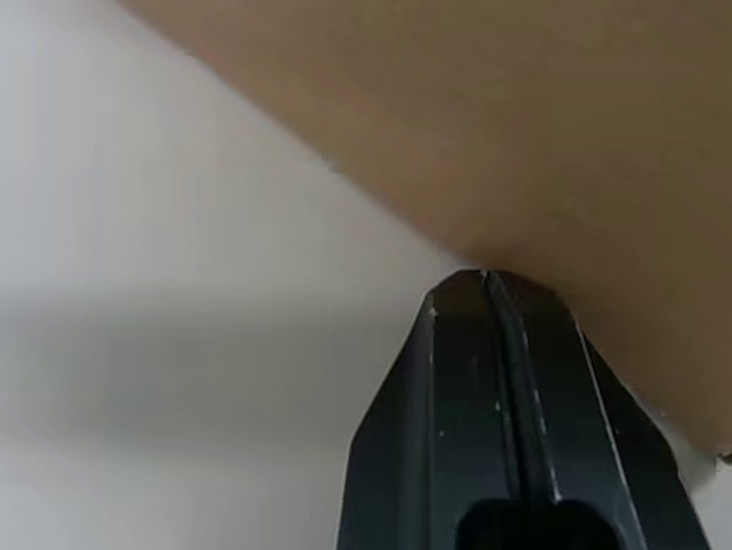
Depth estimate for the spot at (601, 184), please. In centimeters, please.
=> 7.1 centimetres.
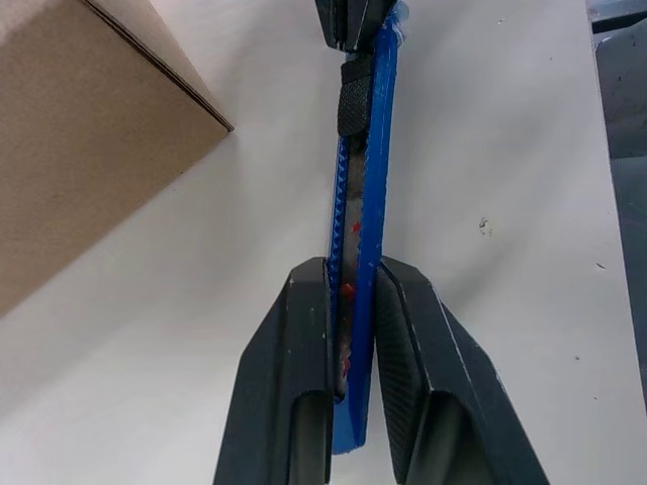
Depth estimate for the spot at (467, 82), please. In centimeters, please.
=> 11.8 centimetres.
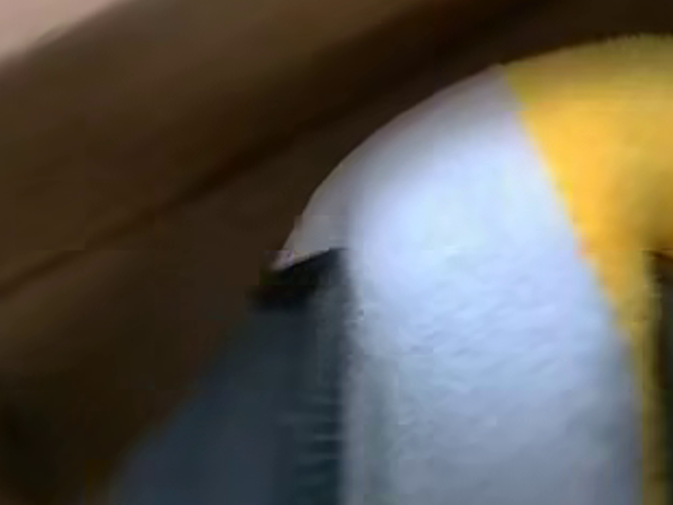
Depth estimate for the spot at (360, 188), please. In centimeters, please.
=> 10.2 centimetres.
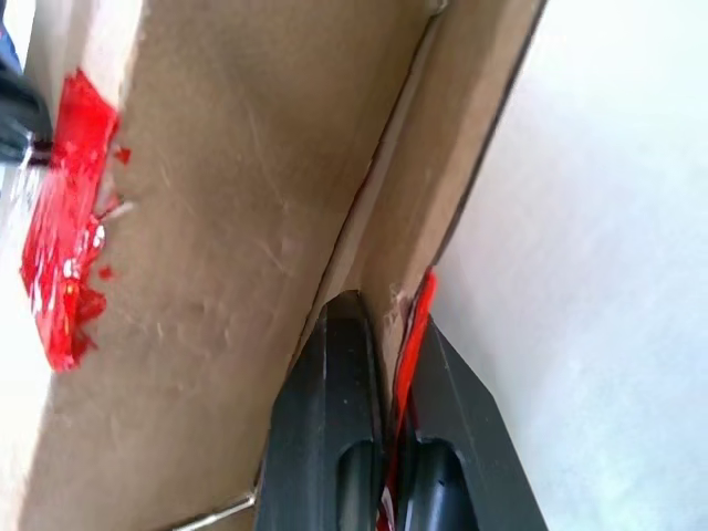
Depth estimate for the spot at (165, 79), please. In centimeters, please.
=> 6.4 centimetres.
